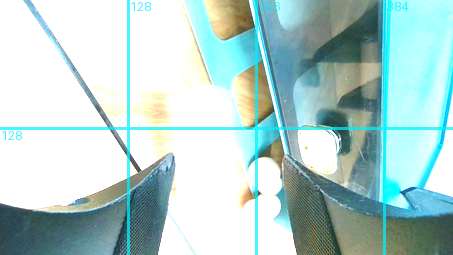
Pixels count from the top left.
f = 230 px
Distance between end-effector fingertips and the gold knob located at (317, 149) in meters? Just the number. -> 0.064
